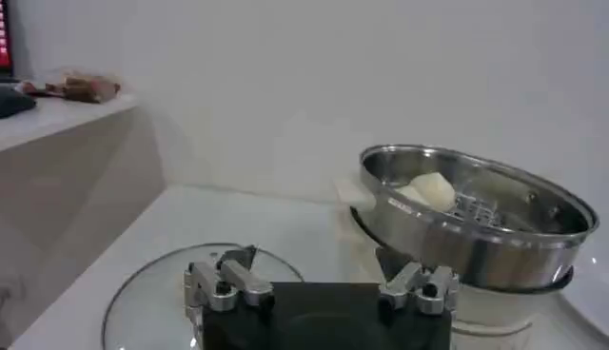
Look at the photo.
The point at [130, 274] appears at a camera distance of 49 centimeters.
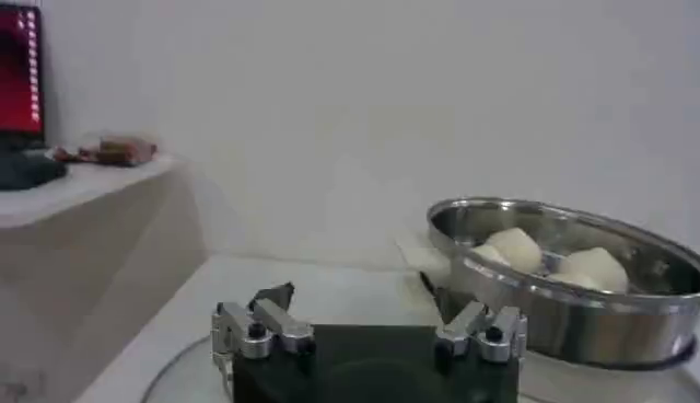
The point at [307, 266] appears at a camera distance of 77 centimeters.
